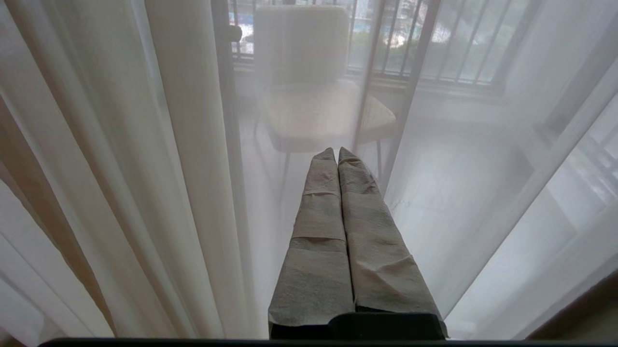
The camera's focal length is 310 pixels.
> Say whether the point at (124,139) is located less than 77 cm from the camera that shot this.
Yep.
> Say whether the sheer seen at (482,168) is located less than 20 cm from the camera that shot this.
Nope.
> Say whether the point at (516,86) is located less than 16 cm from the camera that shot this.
Nope.
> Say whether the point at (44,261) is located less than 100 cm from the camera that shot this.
Yep.
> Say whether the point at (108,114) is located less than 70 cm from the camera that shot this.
Yep.
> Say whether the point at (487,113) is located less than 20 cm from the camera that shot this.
Nope.
